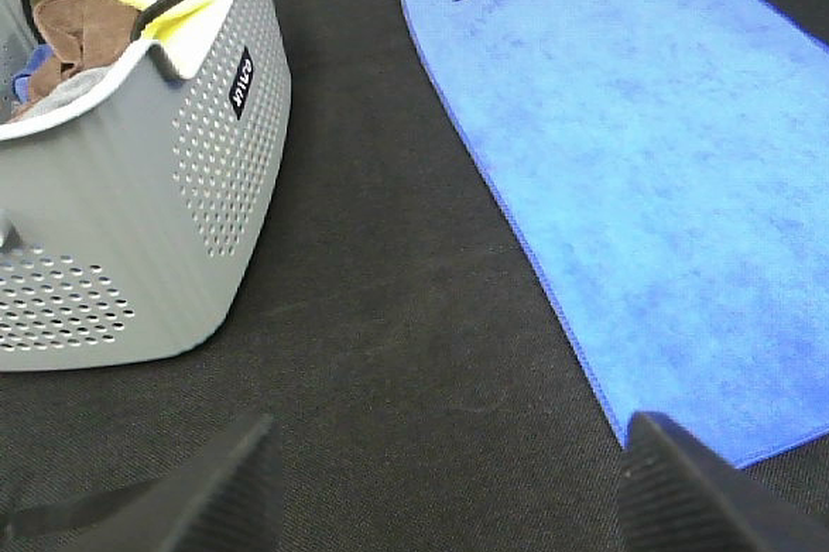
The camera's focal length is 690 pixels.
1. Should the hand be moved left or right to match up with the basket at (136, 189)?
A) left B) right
A
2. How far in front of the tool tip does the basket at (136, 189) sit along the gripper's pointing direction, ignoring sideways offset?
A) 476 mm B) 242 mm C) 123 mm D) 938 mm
B
